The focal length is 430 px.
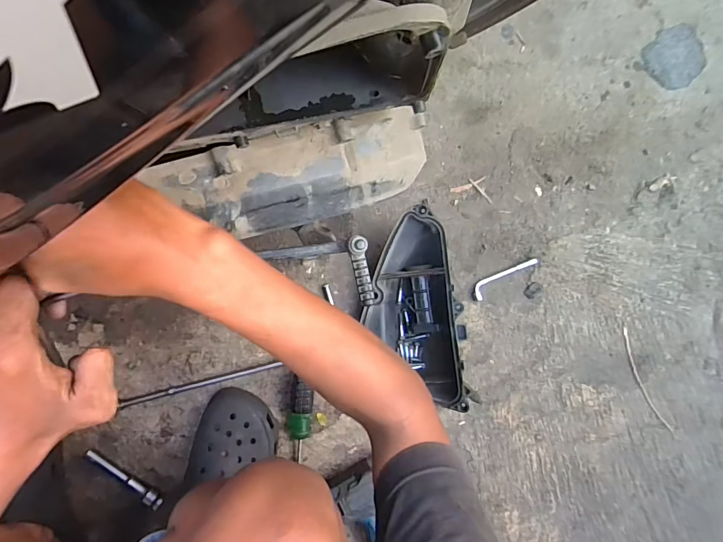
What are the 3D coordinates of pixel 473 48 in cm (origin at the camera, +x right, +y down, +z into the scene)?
(18.3, -36.5, 70.0)

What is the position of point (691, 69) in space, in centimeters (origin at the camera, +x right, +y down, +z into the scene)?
(60.6, -37.0, 78.4)

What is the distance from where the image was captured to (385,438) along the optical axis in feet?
1.16

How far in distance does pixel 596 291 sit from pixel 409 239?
347 mm

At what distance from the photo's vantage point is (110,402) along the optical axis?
0.901 feet

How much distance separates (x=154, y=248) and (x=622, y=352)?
2.489 ft

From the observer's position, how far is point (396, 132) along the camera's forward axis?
1.325 ft

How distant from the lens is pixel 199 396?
633mm

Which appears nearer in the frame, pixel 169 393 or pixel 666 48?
pixel 169 393

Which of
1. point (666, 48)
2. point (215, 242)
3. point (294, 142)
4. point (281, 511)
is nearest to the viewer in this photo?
point (281, 511)

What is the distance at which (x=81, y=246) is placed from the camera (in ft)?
0.71

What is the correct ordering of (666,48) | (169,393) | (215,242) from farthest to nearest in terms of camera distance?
(666,48) → (169,393) → (215,242)

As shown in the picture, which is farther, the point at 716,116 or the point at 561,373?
the point at 716,116

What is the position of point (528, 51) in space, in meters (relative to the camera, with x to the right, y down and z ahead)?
(0.281, -0.370, 0.722)

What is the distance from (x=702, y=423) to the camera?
74.8 centimetres

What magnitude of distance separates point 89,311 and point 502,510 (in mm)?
709

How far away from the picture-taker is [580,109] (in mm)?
744

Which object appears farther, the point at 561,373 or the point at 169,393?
the point at 561,373

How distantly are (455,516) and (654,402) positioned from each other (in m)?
0.62

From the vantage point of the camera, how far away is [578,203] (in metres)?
0.74

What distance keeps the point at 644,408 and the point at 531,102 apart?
1.830 feet

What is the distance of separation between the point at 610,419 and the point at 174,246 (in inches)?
29.60

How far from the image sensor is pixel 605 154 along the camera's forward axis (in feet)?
2.46
